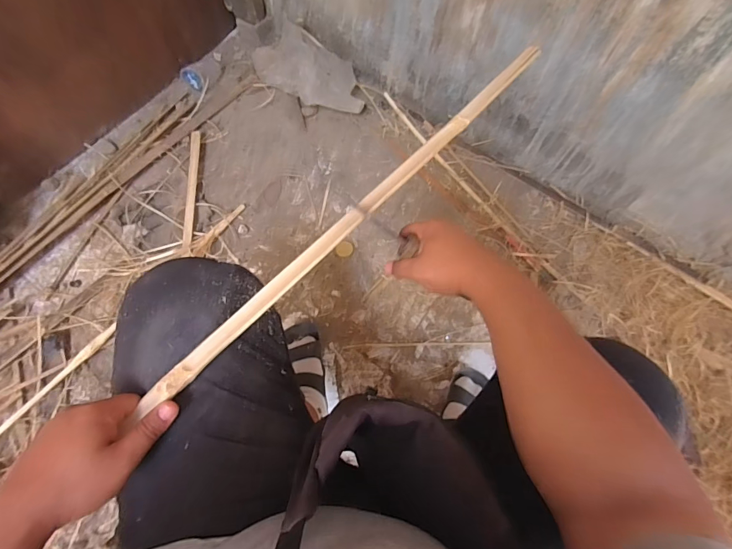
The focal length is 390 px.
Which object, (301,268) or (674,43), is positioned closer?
(301,268)

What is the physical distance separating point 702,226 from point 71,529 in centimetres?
132.4

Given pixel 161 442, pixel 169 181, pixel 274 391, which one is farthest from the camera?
pixel 169 181

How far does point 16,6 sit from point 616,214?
129.1cm

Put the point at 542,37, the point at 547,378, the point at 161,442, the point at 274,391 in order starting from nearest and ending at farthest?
the point at 547,378 < the point at 161,442 < the point at 274,391 < the point at 542,37

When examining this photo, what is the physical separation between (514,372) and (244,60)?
1094 mm

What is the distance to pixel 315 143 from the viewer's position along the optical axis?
1.001m

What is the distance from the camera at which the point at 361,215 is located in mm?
454

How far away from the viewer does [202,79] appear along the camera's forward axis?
39.98 inches

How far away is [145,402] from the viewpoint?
370 mm

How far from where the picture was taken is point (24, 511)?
0.281 metres

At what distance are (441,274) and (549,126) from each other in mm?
622

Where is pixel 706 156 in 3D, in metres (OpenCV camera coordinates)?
(0.611, -0.212, 0.708)

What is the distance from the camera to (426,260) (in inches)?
16.71

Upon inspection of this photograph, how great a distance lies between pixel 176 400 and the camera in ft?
1.224

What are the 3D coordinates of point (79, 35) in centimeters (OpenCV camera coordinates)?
(-61.8, -51.6, 85.1)

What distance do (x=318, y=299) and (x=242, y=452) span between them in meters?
0.483

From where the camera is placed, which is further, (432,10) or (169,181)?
(169,181)

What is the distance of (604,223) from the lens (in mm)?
896

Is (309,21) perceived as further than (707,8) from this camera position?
Yes

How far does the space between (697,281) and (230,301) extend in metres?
0.956

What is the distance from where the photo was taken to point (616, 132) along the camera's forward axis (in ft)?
2.524

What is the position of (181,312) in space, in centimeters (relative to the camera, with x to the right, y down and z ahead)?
(-18.7, 3.9, 40.2)
